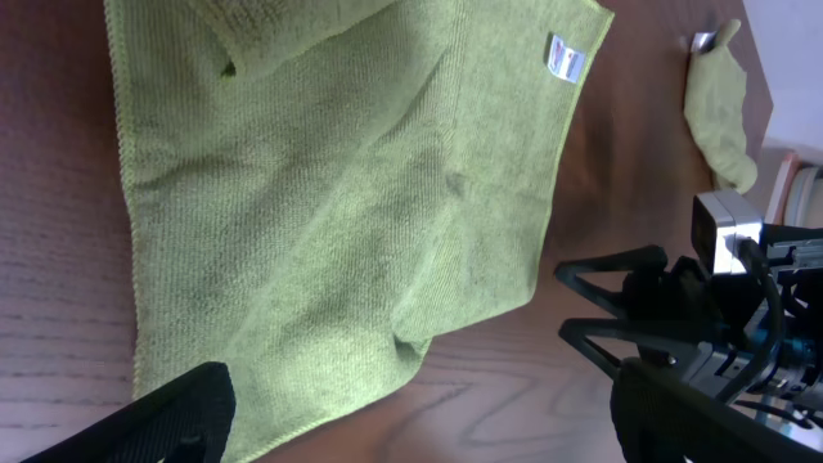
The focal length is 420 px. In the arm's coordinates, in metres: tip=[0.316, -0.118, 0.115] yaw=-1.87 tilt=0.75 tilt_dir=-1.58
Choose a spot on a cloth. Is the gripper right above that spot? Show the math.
Cloth: at (341, 148)
Going straight down, the gripper lands at: (231, 256)
Offset right in the image ≈ 0.056 m
Offset up in the image ≈ 0.043 m
Image right, in the arm's axes = (cos(yaw), sin(yaw)) = (cos(-1.87), sin(-1.87)) = (-0.295, -0.956)
Image up, in the arm's axes = (-sin(yaw), cos(yaw)) = (0.956, -0.295)
Move = offset right × image right + offset up × image up = 0.056 × (-0.295, -0.956) + 0.043 × (0.956, -0.295) = (0.025, -0.066) m
Target = tip + move = (0.316, -0.118) + (0.025, -0.066) = (0.341, -0.184) m
Distance to move = √(0.025² + (-0.066)²) = 0.071 m
Lined up (within 0.02 m)? 0.071 ≥ 0.02, so no
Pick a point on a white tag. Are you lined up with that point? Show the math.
White tag: at (567, 59)
Going straight down, the gripper lands at: (231, 256)
Offset right in the image ≈ 0.259 m
Offset up in the image ≈ 0.105 m
Image right, in the arm's axes = (cos(yaw), sin(yaw)) = (cos(-1.87), sin(-1.87)) = (-0.295, -0.956)
Image up, in the arm's axes = (-sin(yaw), cos(yaw)) = (0.956, -0.295)
Move = offset right × image right + offset up × image up = 0.259 × (-0.295, -0.956) + 0.105 × (0.956, -0.295) = (0.024, -0.279) m
Target = tip + move = (0.316, -0.118) + (0.024, -0.279) = (0.340, -0.397) m
Distance to move = √(0.024² + (-0.279)²) = 0.280 m
Lined up (within 0.02 m)? 0.280 ≥ 0.02, so no
